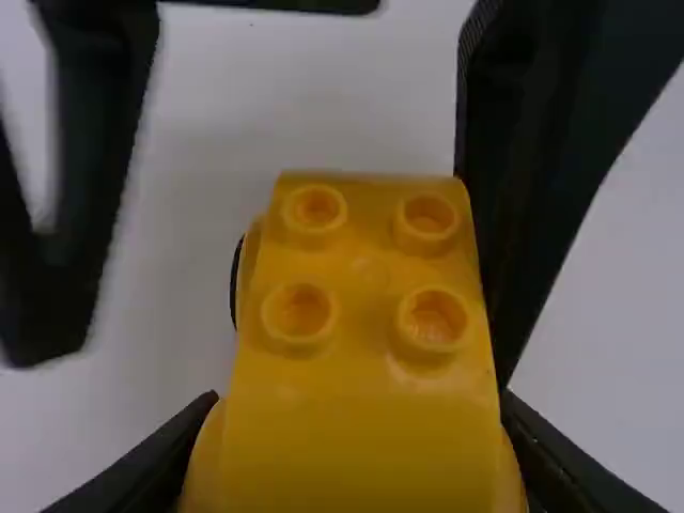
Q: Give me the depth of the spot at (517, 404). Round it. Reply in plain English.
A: The camera sees the spot at (517, 404) at a depth of 0.07m.
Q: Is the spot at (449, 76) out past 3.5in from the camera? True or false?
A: True
